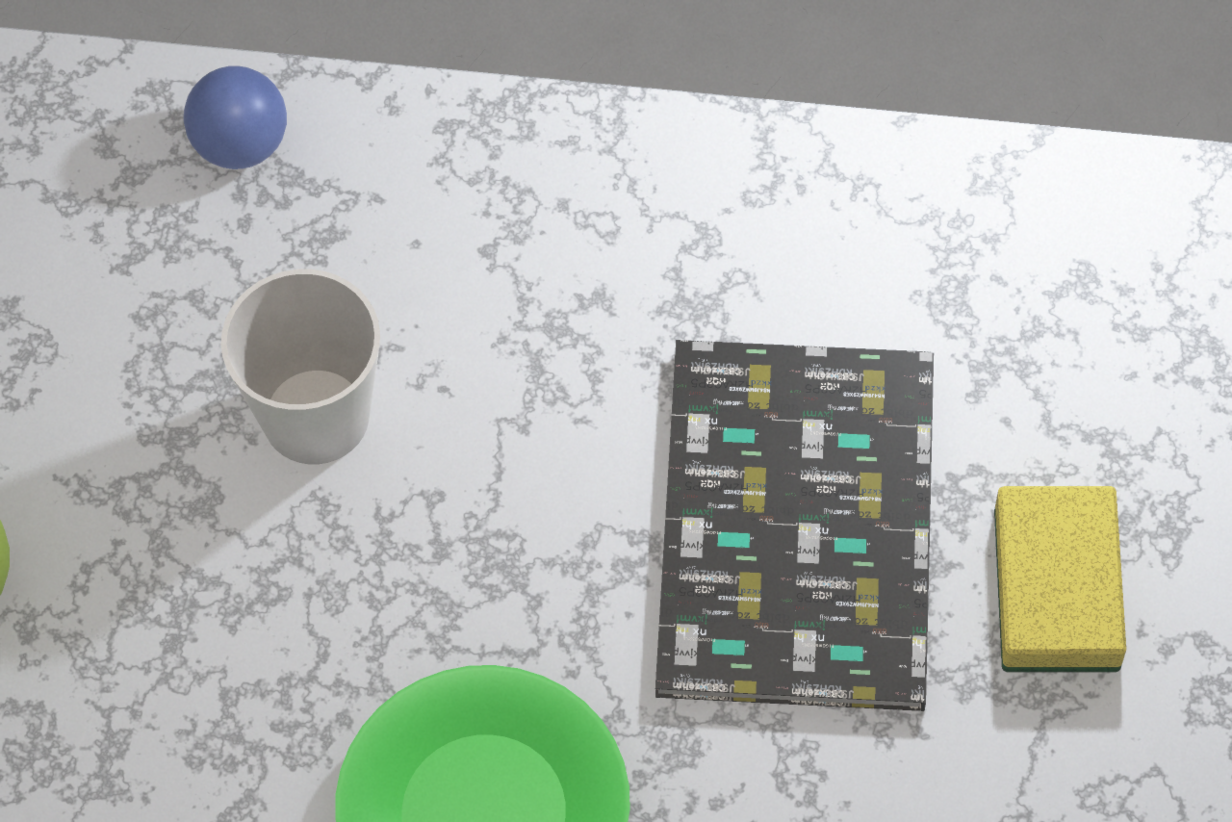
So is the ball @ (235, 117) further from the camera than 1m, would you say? yes
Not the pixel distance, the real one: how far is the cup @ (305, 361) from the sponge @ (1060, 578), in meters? 0.42
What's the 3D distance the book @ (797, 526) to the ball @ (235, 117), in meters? 0.38
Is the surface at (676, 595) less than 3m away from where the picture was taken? yes
